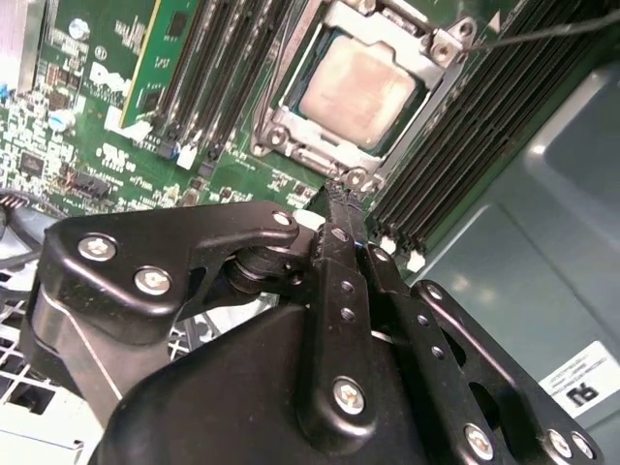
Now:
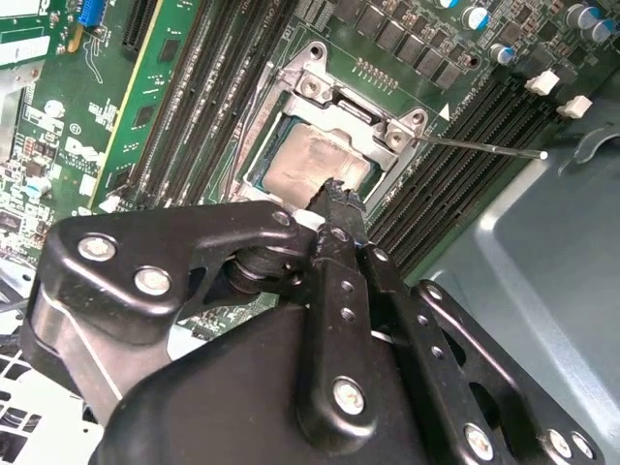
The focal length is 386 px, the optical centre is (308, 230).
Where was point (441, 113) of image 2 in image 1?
[491, 23]
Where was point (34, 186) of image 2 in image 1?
[58, 119]
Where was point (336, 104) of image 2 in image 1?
[380, 12]
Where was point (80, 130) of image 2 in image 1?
[106, 54]
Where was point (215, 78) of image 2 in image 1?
out of view
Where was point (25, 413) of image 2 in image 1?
hidden
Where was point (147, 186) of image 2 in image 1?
[177, 116]
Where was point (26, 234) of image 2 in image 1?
[49, 178]
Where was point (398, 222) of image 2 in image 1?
[442, 151]
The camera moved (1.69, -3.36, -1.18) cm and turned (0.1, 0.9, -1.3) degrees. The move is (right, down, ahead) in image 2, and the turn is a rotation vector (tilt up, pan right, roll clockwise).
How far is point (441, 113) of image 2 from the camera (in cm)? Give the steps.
Match in image 1: (491, 23)
Lens distortion: small
With the camera's turn undone = (491, 23) rotated by (-0.1, -0.9, 1.3) degrees = (488, 29)
Parallax in y = 29 - 113 = -84 px
Pixels from centre = 29 - 230 = -201 px
Depth = (focal length * move down - pixels from centre * move ahead) / parallax = (386 * (-3.36) - (-201) * (-1.18)) / (-84) = (-1296.96 - 237.18) / (-84) = -1534.14 / (-84) = 18.3 cm
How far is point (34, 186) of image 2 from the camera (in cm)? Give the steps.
Match in image 1: (58, 119)
Lens distortion: small
With the camera's turn undone = (58, 119) rotated by (-0.1, -0.9, 1.3) degrees = (52, 113)
Parallax in y = 113 - 186 = -73 px
Pixels from centre = 113 - 230 = -117 px
Depth = (focal length * move down - pixels from centre * move ahead) / parallax = (386 * (-3.36) - (-117) * (-1.18)) / (-73) = (-1296.96 - 138.06) / (-73) = -1435.02 / (-73) = 19.7 cm
